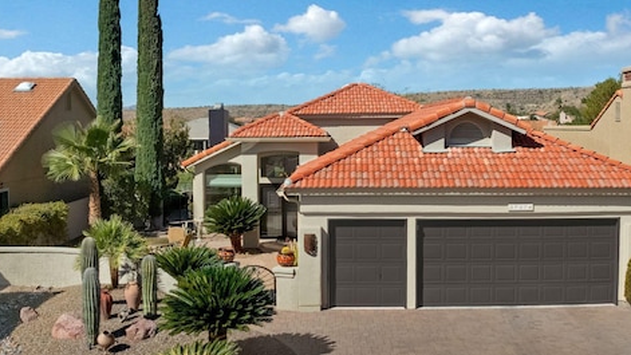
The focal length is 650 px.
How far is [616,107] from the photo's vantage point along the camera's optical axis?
2894 cm

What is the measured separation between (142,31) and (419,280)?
22515mm

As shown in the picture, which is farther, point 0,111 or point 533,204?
point 0,111

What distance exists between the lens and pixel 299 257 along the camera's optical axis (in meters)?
17.4

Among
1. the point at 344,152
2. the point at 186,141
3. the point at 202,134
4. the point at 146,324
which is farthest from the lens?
the point at 202,134

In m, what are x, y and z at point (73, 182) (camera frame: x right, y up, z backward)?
(-11.90, -0.28, -32.52)

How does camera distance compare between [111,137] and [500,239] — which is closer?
[500,239]

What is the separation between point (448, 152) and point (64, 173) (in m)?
15.4

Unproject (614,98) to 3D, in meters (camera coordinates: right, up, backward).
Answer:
(13.73, 3.64, -29.10)

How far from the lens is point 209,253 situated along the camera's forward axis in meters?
17.3

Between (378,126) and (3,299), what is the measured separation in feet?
57.3

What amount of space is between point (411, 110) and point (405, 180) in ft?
42.6

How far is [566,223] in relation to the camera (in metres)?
17.5

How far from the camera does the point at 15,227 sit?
23172 millimetres

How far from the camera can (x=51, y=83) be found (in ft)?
102

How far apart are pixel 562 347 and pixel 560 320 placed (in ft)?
6.72

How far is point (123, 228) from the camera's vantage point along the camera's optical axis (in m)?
19.2

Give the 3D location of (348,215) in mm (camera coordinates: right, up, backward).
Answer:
(908, -1015, -17390)

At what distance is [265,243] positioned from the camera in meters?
27.3

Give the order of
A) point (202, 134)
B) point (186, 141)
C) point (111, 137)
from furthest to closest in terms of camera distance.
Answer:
point (202, 134), point (186, 141), point (111, 137)

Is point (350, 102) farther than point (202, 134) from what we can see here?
No

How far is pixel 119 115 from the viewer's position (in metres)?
32.3

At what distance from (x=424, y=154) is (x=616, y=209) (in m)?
5.55
